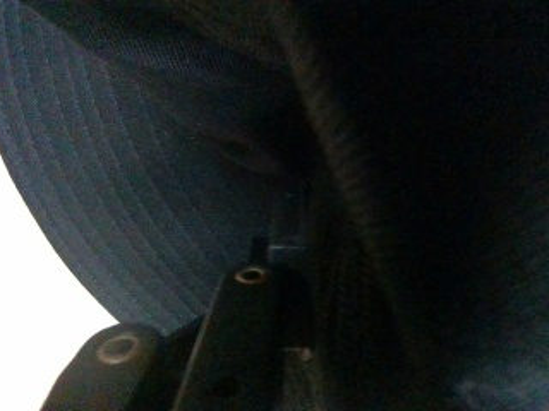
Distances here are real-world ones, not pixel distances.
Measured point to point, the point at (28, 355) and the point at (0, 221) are 6 cm apart.
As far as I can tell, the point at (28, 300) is 16 cm from the camera.
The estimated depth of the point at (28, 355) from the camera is 16 cm.
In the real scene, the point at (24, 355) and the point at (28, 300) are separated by 2 cm, point to point.
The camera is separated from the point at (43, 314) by 16 cm.
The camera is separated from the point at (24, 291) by 16 cm.
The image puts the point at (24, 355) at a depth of 16 cm.
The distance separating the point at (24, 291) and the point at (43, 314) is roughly 1 cm.
